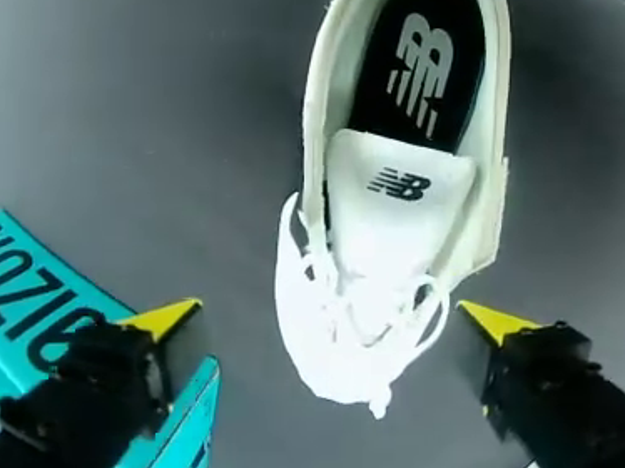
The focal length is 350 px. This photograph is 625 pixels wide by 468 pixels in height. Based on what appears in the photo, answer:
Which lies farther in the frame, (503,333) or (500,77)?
(500,77)

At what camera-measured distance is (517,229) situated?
0.213 metres

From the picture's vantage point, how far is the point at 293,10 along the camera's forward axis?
19.5 centimetres

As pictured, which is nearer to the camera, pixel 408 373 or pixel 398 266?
pixel 398 266

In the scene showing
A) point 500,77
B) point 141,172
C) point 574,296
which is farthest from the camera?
point 141,172

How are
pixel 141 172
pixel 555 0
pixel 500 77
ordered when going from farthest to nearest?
pixel 141 172
pixel 555 0
pixel 500 77

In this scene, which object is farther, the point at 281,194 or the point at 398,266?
the point at 281,194

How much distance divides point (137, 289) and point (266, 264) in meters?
0.152

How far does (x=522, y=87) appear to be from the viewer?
179 millimetres

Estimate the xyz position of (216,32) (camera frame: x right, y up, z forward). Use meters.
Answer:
(-0.069, 0.139, 0.212)

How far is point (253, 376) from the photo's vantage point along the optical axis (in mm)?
321

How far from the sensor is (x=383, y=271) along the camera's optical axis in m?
0.155

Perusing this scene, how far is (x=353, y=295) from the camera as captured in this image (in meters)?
0.165

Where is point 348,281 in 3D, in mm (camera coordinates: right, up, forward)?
(17, -22, 163)

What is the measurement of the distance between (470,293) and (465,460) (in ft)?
0.778

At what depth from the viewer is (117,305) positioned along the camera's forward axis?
1.083 ft

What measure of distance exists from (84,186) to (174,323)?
0.284 metres

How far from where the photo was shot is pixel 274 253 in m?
0.262

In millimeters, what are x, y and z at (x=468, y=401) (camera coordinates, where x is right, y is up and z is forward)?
(141, -161, 278)

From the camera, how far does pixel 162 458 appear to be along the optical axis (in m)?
0.224

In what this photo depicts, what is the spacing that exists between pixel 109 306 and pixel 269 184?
232 mm

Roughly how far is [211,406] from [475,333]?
1.107 feet

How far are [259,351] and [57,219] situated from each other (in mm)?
267
